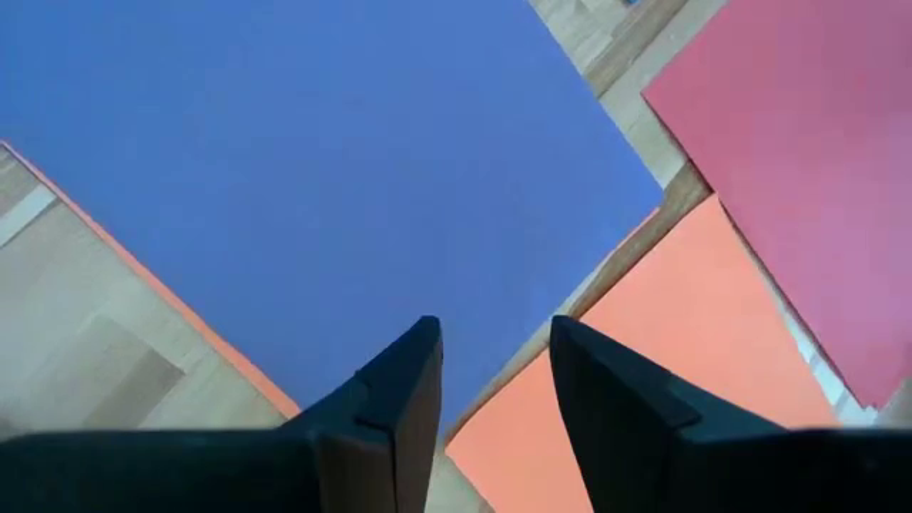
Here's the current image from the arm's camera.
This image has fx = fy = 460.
1. How far left or right should I steer the arm to line up with the purple sheet at <315, 170>? Answer in a sentence.
Compared with the fingertips, the purple sheet at <315, 170> sits off to the side by 8.1 centimetres left.
2. How much more forward travel do the fingers need to be level with the purple sheet at <315, 170>? Answer in a sentence.
The axial distance from the jaws to the purple sheet at <315, 170> is 13.1 centimetres.
3. in gripper frame, up/down to the purple sheet at <315, 170>? Answer in a sentence.
To bring the jaws onto the purple sheet at <315, 170> vertically in the wrist view, the gripper should travel 2.0 centimetres up.
